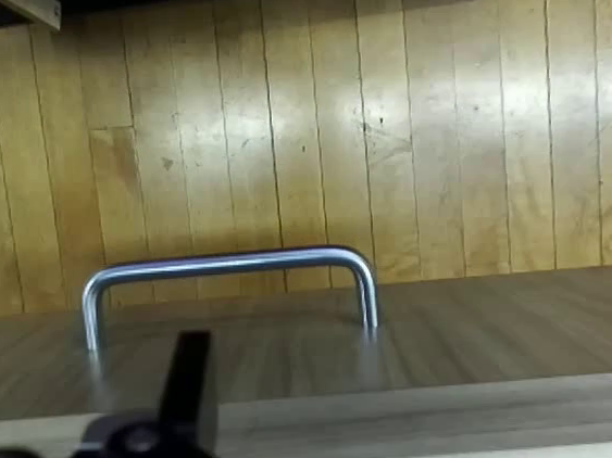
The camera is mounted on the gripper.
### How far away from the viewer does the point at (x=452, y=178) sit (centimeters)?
102.0

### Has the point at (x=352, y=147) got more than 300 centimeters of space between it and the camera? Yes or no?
No.

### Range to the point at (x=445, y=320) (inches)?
11.3

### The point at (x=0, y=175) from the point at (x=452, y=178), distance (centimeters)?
57.9

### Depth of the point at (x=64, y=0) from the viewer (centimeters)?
94.6

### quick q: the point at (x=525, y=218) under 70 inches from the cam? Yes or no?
Yes.

